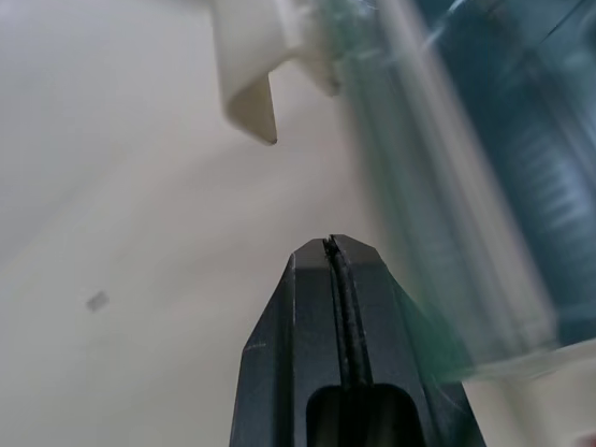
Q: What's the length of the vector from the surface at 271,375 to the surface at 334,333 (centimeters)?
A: 1.1
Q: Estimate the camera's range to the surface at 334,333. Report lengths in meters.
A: 0.064
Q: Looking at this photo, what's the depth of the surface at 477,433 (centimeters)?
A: 6.0
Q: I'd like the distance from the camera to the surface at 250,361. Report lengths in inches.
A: 2.5
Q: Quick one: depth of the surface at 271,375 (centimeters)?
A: 6.1
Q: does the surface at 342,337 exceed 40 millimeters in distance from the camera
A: Yes
